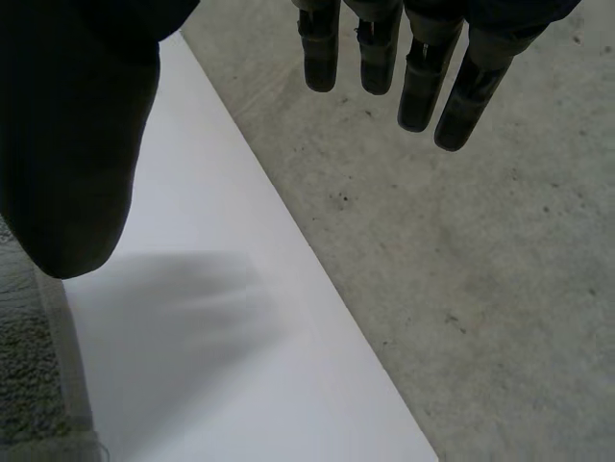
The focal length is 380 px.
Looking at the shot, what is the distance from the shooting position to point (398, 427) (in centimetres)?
41.9

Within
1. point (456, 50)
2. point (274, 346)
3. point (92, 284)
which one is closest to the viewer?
point (92, 284)

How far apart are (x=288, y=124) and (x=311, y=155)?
60 mm

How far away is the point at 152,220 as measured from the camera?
0.301 m

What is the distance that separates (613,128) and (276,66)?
0.424m

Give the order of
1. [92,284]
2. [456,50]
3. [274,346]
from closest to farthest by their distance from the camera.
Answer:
[92,284] < [274,346] < [456,50]

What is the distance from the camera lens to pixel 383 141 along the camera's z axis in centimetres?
49.3

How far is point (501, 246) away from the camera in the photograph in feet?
1.435

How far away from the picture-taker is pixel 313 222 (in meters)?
0.530

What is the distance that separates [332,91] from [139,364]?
42.5 centimetres

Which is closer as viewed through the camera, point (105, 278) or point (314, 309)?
point (105, 278)

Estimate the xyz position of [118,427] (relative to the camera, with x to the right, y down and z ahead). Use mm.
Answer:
(-97, 105, 196)

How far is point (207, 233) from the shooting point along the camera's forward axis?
35.1 centimetres

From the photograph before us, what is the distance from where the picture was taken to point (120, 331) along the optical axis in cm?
22.5

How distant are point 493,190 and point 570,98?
124mm

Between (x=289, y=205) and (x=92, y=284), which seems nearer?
(x=92, y=284)

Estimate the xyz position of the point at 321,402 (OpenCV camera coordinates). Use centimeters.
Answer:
(1.5, 15.6, 33.7)

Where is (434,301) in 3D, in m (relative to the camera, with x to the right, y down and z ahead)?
(0.161, 0.091, 0.465)

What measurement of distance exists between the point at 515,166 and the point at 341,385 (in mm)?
312

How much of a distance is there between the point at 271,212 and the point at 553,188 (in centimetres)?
32.9

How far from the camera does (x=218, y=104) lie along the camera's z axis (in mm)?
572

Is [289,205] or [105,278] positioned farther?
[289,205]

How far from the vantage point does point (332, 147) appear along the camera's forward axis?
1.710 feet
